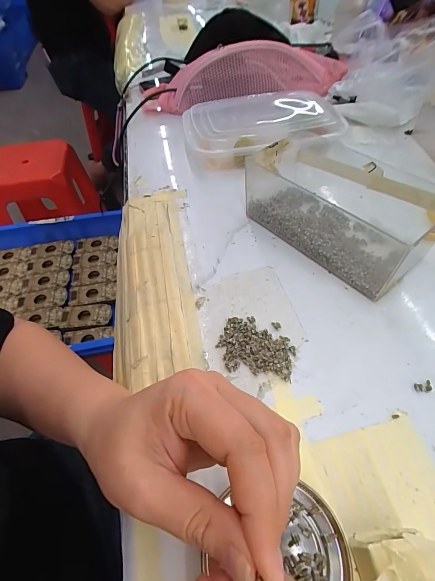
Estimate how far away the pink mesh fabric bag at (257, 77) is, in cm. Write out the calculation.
Edge pixels: (143, 94), (347, 66)
Physical span ≈ 34.5 cm
Apparent span = √((347 − 143)² + (94 − 66)²) = 206 px
Focal length ≈ 310 px
Distance from the camera = focal length × physical span ÷ apparent span = 310 × 34.5 ÷ 206 = 51.9 cm
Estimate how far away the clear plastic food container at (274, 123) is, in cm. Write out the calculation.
Edge pixels: (185, 137), (339, 114)
Physical span ≈ 22.5 cm
Apparent span = √((339 − 185)² + (137 − 114)²) = 156 px
Distance from the camera = focal length × physical span ÷ apparent span = 310 × 22.5 ÷ 156 = 44.7 cm
